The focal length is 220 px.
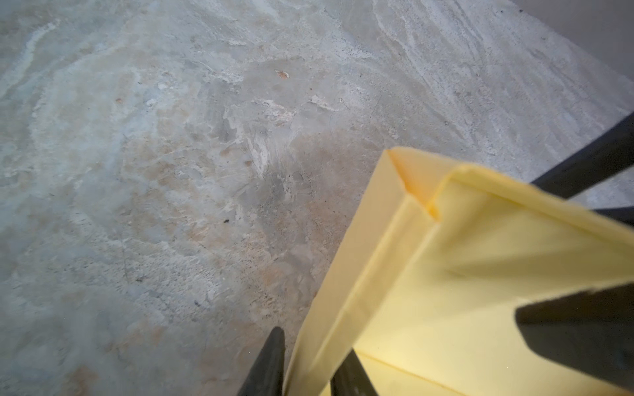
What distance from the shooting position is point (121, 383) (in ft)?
0.341

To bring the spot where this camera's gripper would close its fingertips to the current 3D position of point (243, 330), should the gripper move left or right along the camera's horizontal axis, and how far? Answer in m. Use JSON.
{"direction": "left", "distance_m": 0.033}

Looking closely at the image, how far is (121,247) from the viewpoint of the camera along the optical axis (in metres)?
0.125

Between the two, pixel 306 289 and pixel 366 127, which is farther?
pixel 366 127

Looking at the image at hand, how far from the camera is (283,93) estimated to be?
18.3 cm

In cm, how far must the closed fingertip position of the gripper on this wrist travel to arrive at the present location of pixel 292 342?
3.1

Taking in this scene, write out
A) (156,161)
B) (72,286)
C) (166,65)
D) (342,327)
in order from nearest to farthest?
(342,327)
(72,286)
(156,161)
(166,65)

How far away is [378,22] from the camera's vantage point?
9.32 inches

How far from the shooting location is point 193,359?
0.365 ft

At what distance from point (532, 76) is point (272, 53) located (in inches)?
11.10

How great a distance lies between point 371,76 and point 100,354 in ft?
0.858

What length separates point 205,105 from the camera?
16.7cm

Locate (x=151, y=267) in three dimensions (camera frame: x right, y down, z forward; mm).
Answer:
(-86, 29, 124)

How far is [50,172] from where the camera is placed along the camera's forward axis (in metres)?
0.134

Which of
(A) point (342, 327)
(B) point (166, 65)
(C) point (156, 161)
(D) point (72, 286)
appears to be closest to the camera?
(A) point (342, 327)

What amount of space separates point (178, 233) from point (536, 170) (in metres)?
0.287

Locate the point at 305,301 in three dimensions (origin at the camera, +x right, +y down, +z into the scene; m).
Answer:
(0.000, 0.049, 0.128)

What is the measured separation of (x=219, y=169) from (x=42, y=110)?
0.123 meters

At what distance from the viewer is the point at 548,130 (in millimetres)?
214

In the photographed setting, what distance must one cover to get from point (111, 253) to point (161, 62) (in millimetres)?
143

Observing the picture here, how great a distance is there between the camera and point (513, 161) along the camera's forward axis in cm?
19.3

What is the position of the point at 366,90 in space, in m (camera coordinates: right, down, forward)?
(0.054, -0.101, 0.198)

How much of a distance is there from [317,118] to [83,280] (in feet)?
0.572

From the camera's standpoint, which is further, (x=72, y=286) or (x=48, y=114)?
(x=48, y=114)

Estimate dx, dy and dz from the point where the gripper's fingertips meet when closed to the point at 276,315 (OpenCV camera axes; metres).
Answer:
(-0.016, 0.004, 0.029)

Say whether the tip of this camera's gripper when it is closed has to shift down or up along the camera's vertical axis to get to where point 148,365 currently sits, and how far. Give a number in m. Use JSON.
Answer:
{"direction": "down", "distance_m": 0.020}

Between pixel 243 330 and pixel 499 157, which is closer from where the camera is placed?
pixel 243 330
